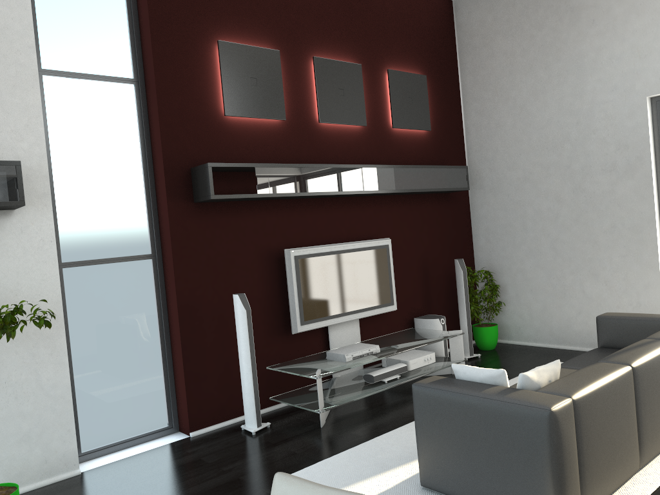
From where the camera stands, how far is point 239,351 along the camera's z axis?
4860 millimetres

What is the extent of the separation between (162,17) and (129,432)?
3.48 m

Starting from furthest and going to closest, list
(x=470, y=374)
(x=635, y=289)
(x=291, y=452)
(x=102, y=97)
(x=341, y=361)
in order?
(x=635, y=289), (x=341, y=361), (x=102, y=97), (x=291, y=452), (x=470, y=374)

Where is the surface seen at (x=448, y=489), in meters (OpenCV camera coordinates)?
(0.68, 1.40, 3.31)

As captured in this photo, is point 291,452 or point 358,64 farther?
point 358,64

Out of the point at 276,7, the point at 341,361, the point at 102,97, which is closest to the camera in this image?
the point at 102,97

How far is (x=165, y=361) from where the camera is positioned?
496 centimetres

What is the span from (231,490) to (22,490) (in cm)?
154

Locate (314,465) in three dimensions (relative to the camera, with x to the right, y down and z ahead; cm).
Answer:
(-11, 152, 398)

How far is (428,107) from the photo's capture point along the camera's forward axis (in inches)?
276

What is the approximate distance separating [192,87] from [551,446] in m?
3.95

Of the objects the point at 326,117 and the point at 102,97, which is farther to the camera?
the point at 326,117

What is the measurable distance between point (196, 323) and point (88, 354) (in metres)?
0.88

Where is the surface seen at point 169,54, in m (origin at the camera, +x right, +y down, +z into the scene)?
(-1.36, -1.64, 4.87)

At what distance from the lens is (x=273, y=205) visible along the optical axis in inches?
217

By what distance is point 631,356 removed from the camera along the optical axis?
3600mm

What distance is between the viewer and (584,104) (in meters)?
6.32

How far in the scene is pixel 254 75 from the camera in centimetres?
536

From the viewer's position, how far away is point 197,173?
16.0 ft

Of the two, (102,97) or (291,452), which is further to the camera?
(102,97)

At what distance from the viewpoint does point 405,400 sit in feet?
17.4

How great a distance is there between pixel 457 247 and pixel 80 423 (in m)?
4.82

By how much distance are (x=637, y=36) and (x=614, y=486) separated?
4665 millimetres
